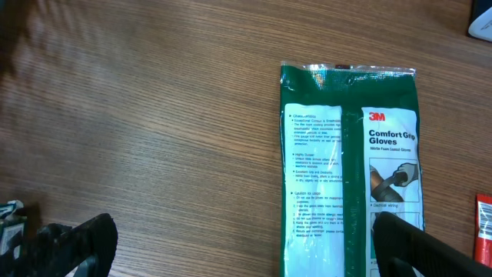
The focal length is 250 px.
### whats the distance to the red snack packet near 480,251 from the gripper fingers
a. 112.7 centimeters
b. 12.8 centimeters
c. 26.4 centimeters
d. 54.5 centimeters
c

### whats the distance to the package near 349,104 from the gripper fingers
a. 61.8 centimeters
b. 41.2 centimeters
c. 18.3 centimeters
d. 27.5 centimeters
c

